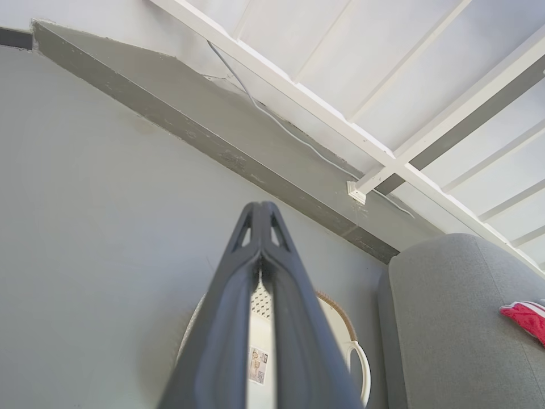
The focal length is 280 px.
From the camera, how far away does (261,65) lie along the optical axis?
0.723 m

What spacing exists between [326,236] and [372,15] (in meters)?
0.678

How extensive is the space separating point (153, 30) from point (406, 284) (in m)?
0.973

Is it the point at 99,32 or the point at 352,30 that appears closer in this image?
the point at 99,32

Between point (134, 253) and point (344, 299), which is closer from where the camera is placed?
point (134, 253)

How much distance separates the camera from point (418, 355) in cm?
57.0

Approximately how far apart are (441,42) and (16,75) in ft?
3.794

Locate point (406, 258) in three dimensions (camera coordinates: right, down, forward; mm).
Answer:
(345, 139, 736)

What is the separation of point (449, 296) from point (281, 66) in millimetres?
744

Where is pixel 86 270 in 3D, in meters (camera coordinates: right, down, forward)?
(-0.317, 0.113, 0.444)

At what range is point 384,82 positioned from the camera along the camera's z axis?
72.7 cm

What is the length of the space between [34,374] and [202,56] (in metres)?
0.893

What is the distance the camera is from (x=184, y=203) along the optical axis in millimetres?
638

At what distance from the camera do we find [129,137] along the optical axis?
0.653 metres

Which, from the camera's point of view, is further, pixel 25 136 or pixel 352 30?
pixel 352 30

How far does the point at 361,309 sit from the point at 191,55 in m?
0.931

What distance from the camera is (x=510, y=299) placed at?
0.530 meters

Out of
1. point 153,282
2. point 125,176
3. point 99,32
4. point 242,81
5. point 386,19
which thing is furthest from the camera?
point 242,81

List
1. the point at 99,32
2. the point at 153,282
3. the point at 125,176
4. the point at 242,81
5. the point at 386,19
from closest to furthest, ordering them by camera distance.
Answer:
the point at 153,282, the point at 125,176, the point at 99,32, the point at 386,19, the point at 242,81

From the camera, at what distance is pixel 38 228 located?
432 millimetres

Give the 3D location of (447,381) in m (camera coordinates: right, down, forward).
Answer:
(0.308, 0.312, 0.501)

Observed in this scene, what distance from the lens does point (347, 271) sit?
0.835 meters

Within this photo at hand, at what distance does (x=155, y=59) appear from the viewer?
2.561ft
